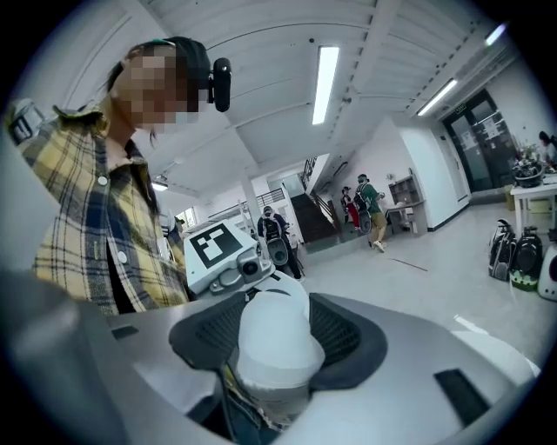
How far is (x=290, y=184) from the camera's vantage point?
5700 millimetres

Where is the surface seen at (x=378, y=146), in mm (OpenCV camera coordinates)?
(2592, -2106, 2622)

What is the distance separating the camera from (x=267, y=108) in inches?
61.06

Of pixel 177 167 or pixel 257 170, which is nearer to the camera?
pixel 177 167

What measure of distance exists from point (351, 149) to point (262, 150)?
280.1 cm

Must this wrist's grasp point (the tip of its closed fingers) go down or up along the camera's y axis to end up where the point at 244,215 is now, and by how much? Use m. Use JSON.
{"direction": "up", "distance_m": 0.295}

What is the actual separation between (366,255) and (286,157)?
290.6 centimetres

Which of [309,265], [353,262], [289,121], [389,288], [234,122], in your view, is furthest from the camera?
[309,265]

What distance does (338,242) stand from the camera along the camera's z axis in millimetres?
3249

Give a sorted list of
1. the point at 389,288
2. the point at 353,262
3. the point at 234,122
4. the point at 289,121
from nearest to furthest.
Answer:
the point at 389,288 < the point at 234,122 < the point at 289,121 < the point at 353,262

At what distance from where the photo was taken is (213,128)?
1.548 m

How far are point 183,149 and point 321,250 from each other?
3511 millimetres

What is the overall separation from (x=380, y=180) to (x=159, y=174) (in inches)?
204.31

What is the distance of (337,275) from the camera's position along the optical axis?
2.142 m

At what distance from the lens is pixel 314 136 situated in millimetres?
2610

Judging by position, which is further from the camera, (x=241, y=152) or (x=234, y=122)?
(x=241, y=152)

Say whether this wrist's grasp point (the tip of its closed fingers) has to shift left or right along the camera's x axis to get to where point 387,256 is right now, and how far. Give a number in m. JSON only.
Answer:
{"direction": "right", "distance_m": 1.987}

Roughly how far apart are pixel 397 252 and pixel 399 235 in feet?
3.534

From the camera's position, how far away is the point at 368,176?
11.157ft

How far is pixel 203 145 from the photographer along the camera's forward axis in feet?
5.947

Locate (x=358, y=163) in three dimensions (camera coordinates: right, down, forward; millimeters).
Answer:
(2579, -2057, 3640)

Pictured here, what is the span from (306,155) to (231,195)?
310.0 centimetres

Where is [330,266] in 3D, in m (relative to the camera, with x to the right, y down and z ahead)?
(1.121, 0.840, 2.672)

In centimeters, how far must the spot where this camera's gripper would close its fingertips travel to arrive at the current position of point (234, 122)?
233.0

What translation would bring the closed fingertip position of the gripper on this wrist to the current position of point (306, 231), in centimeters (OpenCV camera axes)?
(114.8, 11.7, 507.3)

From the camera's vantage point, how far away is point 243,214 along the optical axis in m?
2.728

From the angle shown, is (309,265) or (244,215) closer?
(244,215)
